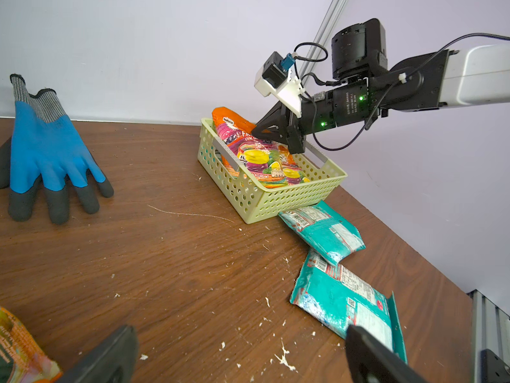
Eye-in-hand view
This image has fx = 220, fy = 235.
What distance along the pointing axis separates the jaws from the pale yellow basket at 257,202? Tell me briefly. 25.4 cm from the fingertips.
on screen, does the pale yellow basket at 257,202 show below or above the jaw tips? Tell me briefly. The pale yellow basket at 257,202 appears above the jaw tips in the photo.
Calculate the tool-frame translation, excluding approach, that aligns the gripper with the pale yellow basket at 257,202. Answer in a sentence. Go 3.3 cm right and 6.6 cm down.
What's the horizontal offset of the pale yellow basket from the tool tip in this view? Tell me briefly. Probably 3.3 cm right.
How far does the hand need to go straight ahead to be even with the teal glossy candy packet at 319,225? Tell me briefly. 29.6 cm along the approach axis.
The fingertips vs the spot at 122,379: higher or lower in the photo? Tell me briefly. The fingertips are higher in the photo.
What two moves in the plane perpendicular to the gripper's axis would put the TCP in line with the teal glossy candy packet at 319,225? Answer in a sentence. Move 15.9 cm right and 13.2 cm down.
